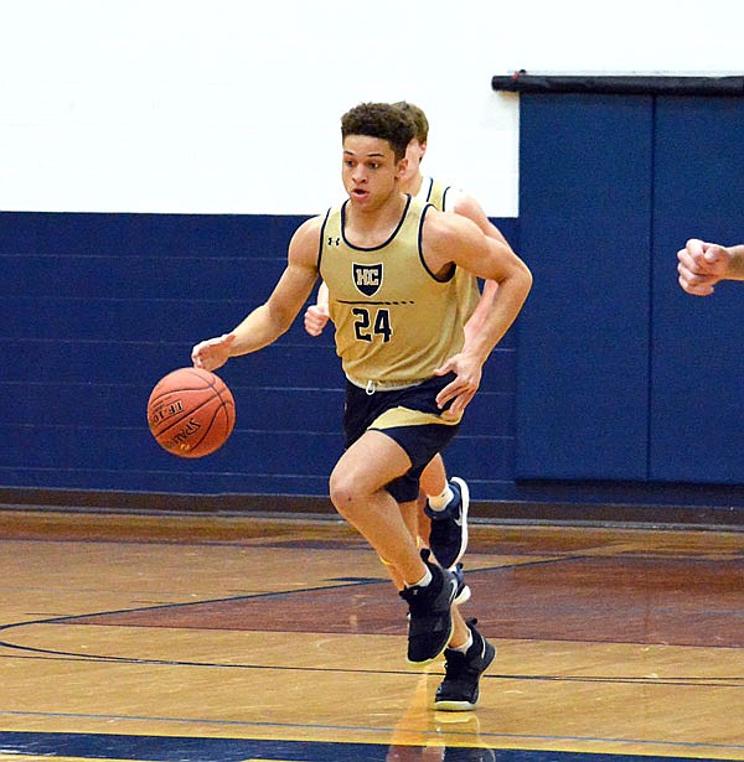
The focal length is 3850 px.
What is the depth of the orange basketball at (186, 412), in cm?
1254.7
